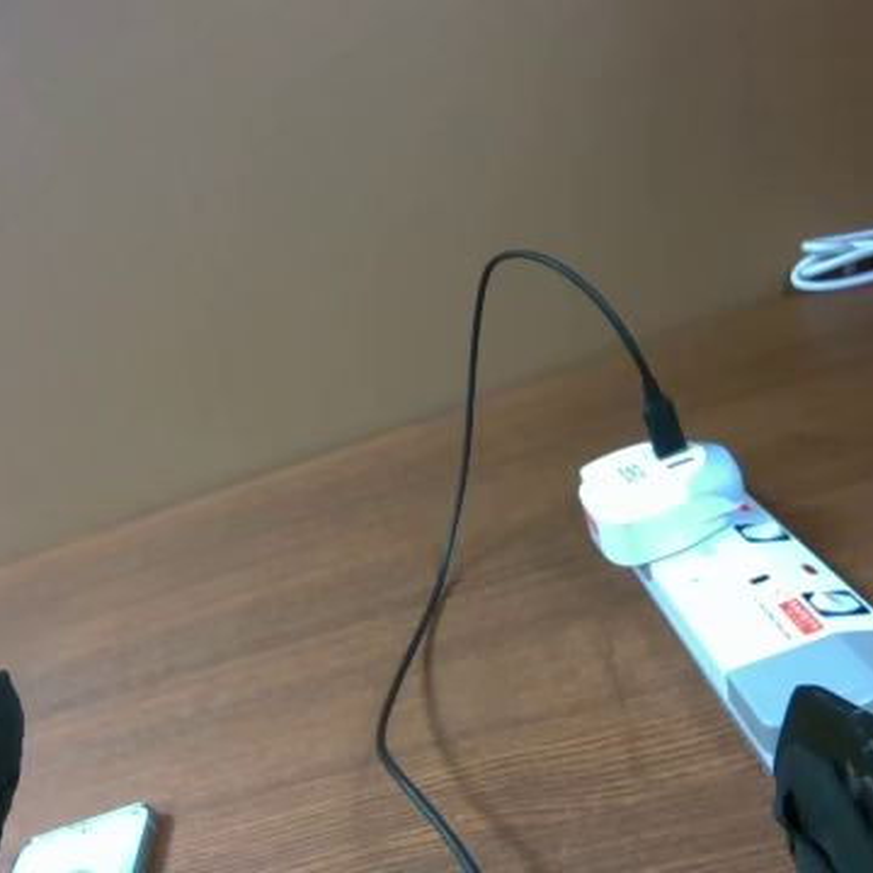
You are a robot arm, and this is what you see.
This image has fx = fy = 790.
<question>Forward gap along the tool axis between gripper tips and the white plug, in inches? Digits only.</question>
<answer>8.9</answer>
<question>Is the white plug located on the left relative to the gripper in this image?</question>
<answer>No</answer>
